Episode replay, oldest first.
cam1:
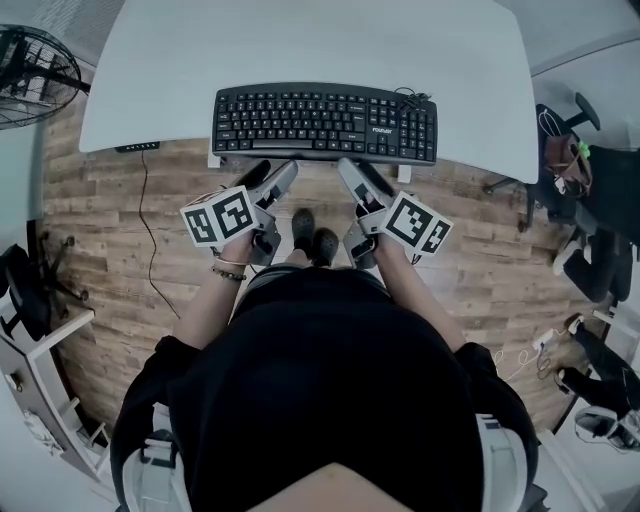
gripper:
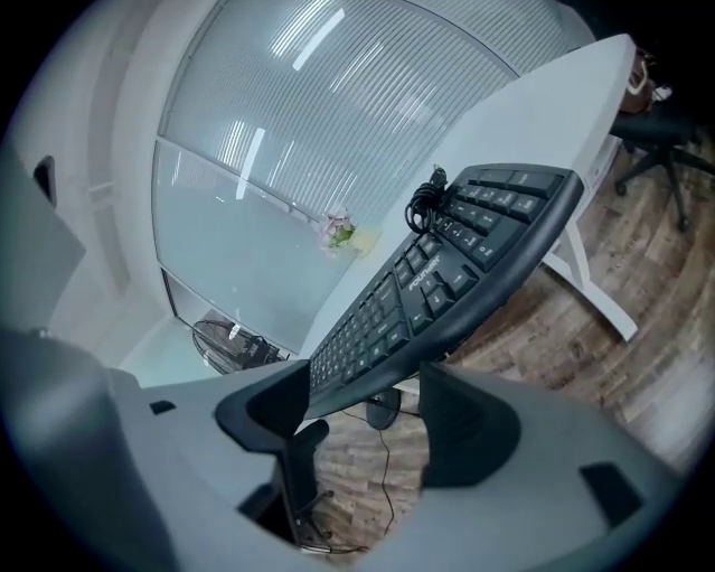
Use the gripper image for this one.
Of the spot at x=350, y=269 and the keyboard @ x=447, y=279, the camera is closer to the keyboard @ x=447, y=279.
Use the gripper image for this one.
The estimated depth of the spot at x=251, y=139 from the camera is 515 millimeters.
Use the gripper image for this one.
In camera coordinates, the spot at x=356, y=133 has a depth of 491 millimeters.
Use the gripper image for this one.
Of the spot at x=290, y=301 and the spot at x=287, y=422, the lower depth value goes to the spot at x=287, y=422.
